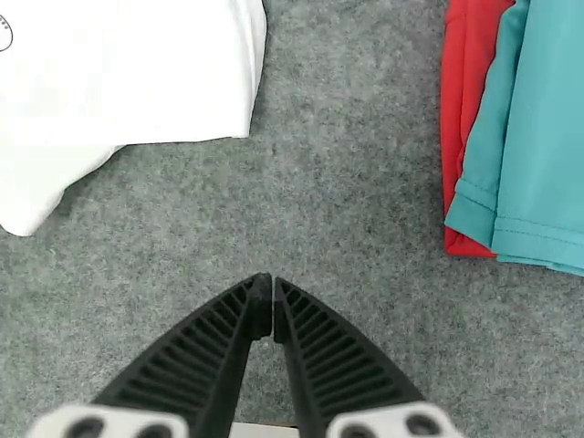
The camera sees the surface at (166, 351) at a depth of 9.5 cm.
The camera sees the surface at (309, 73) at a depth of 24.6 cm.
The camera sees the surface at (344, 282) at a depth of 23.7 cm.
The camera sees the surface at (466, 348) at a depth of 23.7 cm.
The camera sees the surface at (140, 156) at a depth of 23.8 cm.
The camera sees the surface at (211, 81) at a depth of 23.6 cm.
Relative to the camera, the surface at (355, 161) sits at a depth of 24.3 cm.
